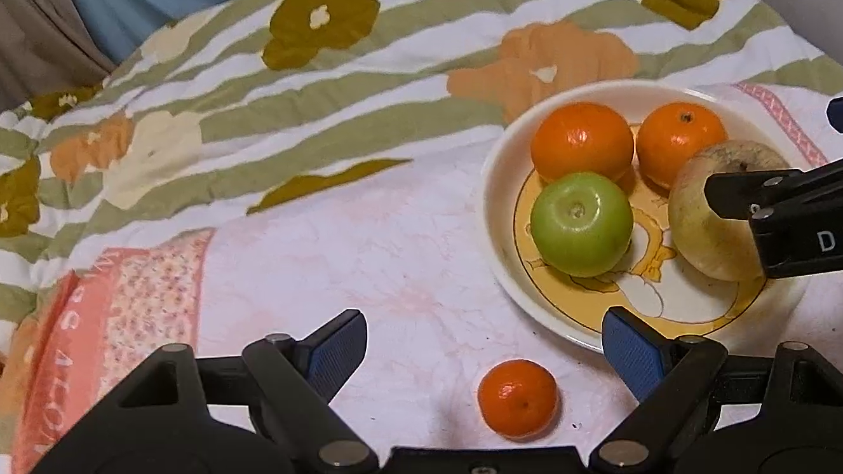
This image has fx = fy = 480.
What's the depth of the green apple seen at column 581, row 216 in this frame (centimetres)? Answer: 22.8 cm
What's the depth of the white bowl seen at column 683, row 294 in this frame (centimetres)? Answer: 23.9 cm
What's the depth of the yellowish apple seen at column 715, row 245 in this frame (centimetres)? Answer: 20.4 cm
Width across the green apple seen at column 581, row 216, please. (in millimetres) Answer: 52 mm
